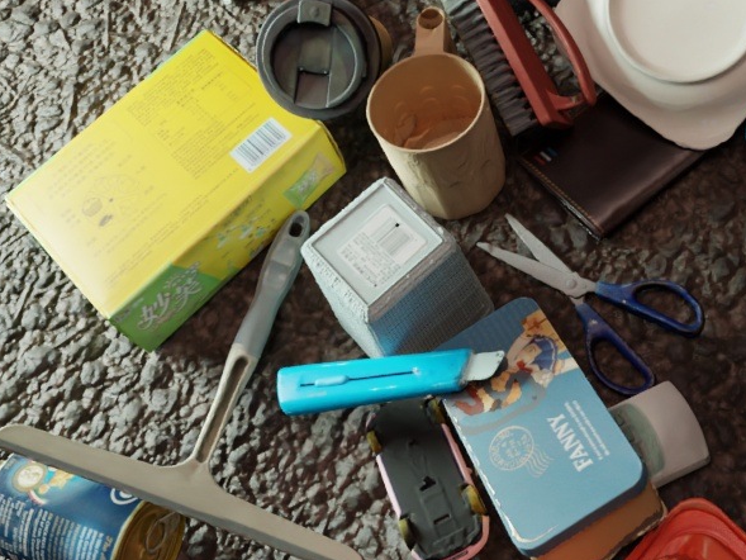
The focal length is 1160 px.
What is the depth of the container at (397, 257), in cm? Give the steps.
Edge pixels: (348, 203), (438, 345)
Real span ≈ 11.3 cm
Span in the image = √((438 − 348)² + (345 − 203)²) = 168 px
Depth = focal length × real span ÷ span in the image = 1160 × 11.3 ÷ 168 = 78.0 cm
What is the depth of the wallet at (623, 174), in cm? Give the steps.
Edge pixels: (596, 236), (700, 151)
Real span ≈ 9.9 cm
Span in the image = √((700 − 596)² + (236 − 151)²) = 134 px
Depth = focal length × real span ÷ span in the image = 1160 × 9.9 ÷ 134 = 85.7 cm
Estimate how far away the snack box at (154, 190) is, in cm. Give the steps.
Edge pixels: (99, 314), (312, 120)
Real span ≈ 22.2 cm
Span in the image = √((312 − 99)² + (314 − 120)²) = 288 px
Depth = focal length × real span ÷ span in the image = 1160 × 22.2 ÷ 288 = 89.4 cm
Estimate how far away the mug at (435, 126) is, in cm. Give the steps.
Edge pixels: (430, 6), (458, 219)
Real span ≈ 15.8 cm
Span in the image = √((458 − 430)² + (219 − 6)²) = 215 px
Depth = focal length × real span ÷ span in the image = 1160 × 15.8 ÷ 215 = 85.2 cm
